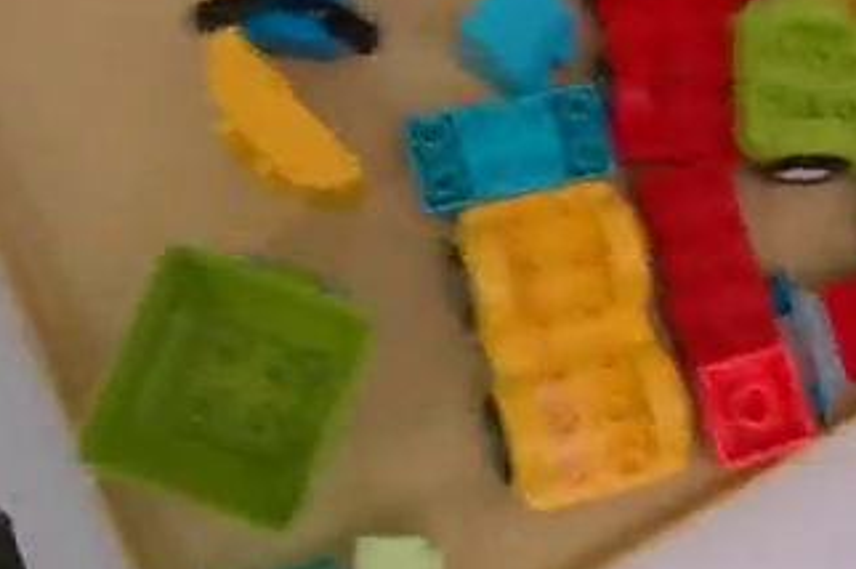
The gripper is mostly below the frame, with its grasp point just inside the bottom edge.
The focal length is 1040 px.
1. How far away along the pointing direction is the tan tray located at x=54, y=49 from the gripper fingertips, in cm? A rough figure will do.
26 cm ahead.
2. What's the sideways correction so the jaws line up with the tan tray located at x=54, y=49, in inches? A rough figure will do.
Close to 6 in left.
